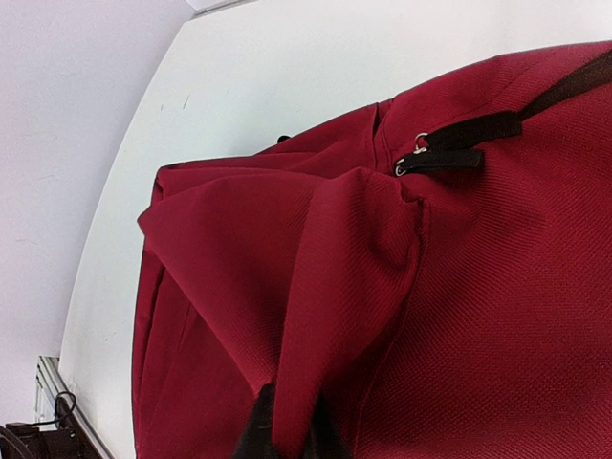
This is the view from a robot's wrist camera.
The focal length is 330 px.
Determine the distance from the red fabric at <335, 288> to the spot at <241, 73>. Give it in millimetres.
Roughly 359mm
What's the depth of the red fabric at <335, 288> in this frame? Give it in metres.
Roughly 0.104m
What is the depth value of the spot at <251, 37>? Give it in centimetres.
Roughly 39.3cm
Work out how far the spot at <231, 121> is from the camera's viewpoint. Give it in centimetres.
Roughly 35.9cm
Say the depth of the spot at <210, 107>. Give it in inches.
Roughly 15.3in
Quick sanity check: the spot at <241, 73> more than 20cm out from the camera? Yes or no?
Yes
